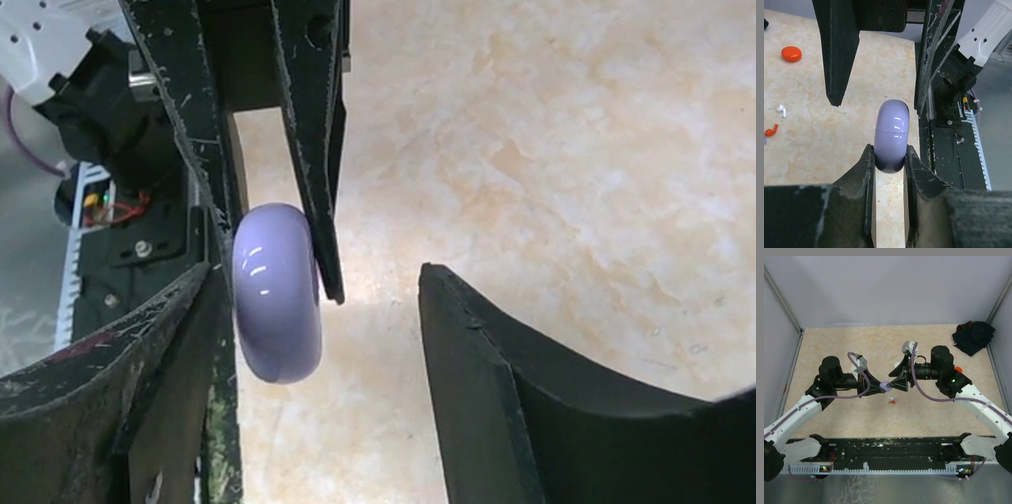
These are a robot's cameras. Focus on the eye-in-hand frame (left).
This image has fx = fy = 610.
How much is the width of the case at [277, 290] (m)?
0.022m
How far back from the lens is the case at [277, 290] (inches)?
5.8in
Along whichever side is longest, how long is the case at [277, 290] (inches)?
1.8in
